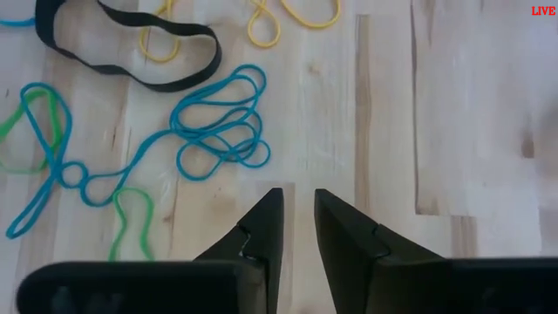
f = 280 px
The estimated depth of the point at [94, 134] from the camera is 21.8 centimeters.
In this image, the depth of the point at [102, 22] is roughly 23.0 centimeters.
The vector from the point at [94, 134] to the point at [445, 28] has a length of 28.5 centimeters.
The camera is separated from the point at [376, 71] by 21.7 centimeters.
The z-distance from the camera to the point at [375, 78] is 21.7 centimeters.
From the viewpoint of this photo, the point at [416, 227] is 20.1 centimeters away.
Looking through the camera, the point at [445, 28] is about 22.0 centimeters away.
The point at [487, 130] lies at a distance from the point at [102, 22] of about 31.3 centimeters.
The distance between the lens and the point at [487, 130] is 20.9 centimeters.
